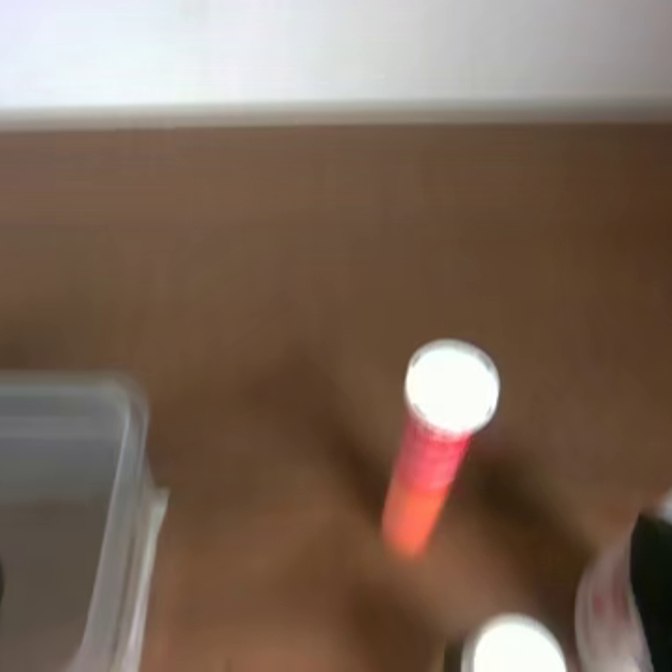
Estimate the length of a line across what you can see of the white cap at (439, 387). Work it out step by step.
Real size ≈ 3.4 cm
Opposite edges: (406, 387), (499, 387)
Size in pixels = 499 - 406 = 93 px
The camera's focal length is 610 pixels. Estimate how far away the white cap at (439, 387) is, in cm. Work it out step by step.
Distance = focal length · real size / size in pixels = 610 · 3.4 / 93 = 22.3 cm
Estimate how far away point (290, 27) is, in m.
0.55
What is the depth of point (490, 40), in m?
0.56
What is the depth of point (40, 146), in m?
0.58
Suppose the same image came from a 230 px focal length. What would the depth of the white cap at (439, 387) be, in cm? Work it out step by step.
Distance = focal length · real size / size in pixels = 230 · 3.4 / 93 = 8.4 cm
